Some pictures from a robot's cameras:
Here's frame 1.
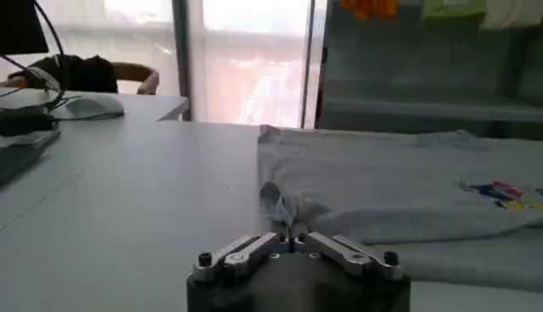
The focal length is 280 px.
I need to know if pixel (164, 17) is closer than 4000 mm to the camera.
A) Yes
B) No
A
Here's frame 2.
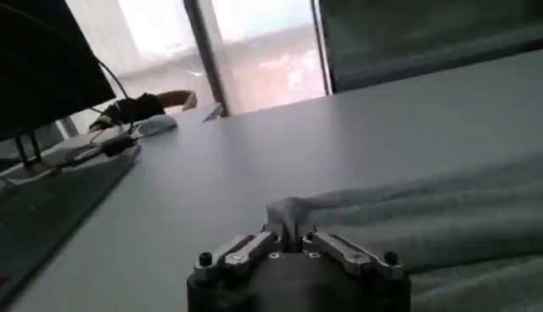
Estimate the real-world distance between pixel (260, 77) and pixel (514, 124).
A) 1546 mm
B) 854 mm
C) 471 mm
A
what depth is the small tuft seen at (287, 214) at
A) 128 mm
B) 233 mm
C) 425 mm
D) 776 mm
B
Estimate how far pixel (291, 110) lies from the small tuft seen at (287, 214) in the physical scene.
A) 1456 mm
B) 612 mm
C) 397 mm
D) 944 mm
C
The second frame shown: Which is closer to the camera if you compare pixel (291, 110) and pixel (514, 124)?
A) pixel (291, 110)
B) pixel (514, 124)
B
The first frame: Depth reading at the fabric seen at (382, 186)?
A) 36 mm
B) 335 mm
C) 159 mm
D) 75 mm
B
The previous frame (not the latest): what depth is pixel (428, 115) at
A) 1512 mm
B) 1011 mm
B
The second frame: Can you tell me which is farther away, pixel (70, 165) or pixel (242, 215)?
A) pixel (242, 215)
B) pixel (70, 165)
B
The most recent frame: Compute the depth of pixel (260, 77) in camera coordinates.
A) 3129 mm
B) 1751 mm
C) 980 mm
B
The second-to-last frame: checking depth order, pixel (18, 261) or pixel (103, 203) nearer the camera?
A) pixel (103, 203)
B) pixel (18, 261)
B
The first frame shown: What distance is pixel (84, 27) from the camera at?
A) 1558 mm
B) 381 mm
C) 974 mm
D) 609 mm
A
